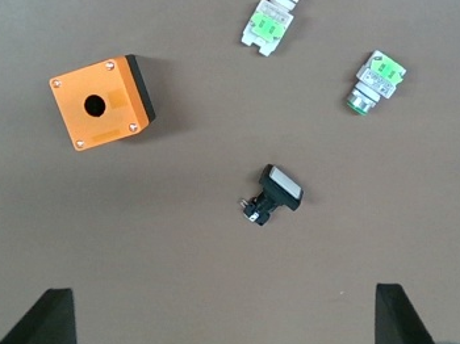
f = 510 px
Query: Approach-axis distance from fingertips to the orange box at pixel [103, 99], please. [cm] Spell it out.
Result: thirty-three centimetres
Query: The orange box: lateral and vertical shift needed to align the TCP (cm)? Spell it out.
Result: fourteen centimetres to the left, then four centimetres up
